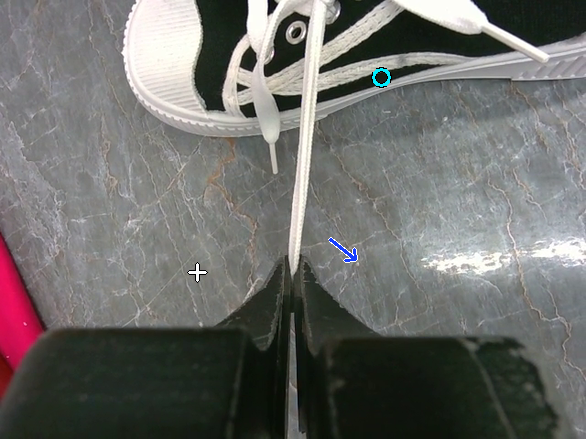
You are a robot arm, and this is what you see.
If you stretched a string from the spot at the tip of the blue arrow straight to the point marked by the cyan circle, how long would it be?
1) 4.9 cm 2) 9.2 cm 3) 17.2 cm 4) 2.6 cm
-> 2
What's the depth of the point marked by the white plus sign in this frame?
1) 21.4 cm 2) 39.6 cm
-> 1
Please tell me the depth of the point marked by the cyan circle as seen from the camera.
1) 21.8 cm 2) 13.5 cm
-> 2
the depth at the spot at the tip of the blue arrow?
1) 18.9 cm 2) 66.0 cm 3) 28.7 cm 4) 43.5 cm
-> 1
